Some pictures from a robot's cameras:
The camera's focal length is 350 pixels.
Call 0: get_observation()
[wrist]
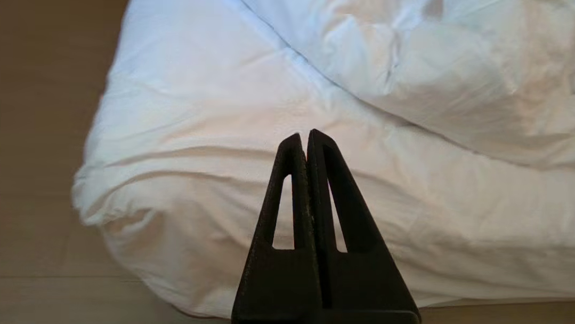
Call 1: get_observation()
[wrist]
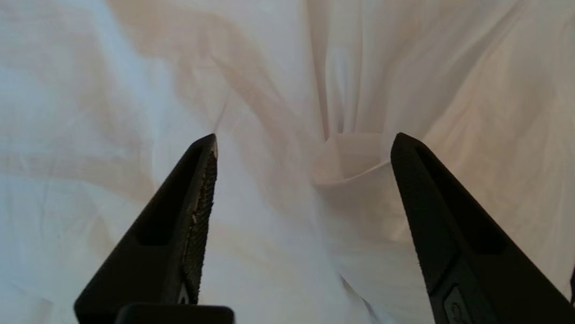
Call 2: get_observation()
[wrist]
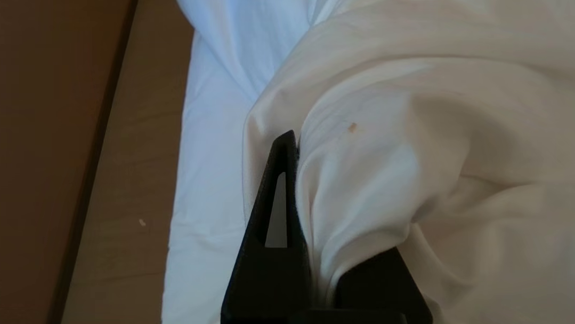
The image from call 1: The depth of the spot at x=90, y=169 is 19.2 cm.
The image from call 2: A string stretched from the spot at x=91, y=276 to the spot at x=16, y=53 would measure 72.8 cm.
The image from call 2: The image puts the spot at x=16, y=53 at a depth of 103.3 cm.
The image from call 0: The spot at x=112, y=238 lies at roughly 43.2 cm from the camera.
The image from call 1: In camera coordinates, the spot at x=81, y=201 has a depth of 19.7 cm.
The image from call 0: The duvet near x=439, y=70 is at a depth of 43.6 cm.
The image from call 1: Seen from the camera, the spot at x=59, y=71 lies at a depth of 19.5 cm.
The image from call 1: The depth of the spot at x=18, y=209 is 20.2 cm.
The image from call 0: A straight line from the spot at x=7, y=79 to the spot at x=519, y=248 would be 130.8 cm long.
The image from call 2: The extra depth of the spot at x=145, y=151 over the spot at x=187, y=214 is 83.2 cm.
